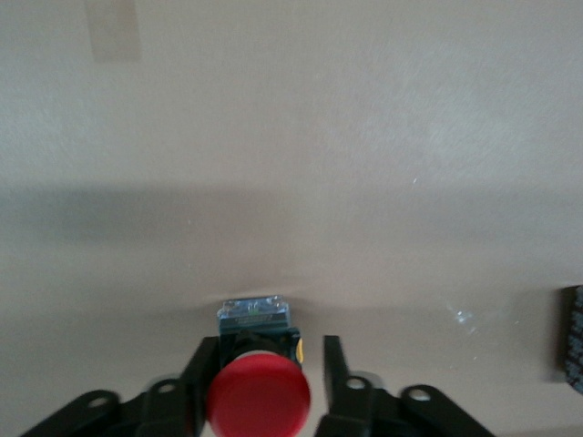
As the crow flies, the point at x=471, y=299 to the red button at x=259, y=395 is 14.4 cm.
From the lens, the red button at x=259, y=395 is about 12.8 cm away.
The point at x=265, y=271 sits 19.7 cm from the camera.
